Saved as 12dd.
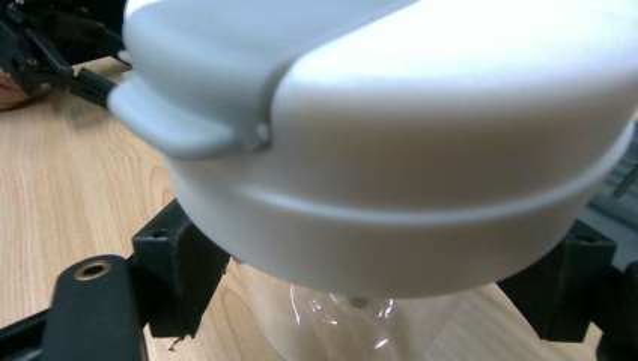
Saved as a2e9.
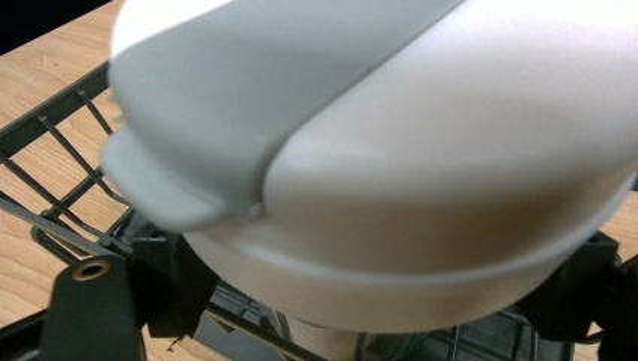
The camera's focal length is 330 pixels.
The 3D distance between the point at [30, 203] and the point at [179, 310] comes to 9 in.
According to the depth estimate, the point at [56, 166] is 10 in from the camera.
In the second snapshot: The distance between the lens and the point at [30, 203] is 9 in.
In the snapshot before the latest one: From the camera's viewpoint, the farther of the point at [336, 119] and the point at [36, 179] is the point at [36, 179].
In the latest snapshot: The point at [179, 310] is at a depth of 3 in.
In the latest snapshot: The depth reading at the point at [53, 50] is 15 in.
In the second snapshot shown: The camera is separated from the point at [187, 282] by 3 in.
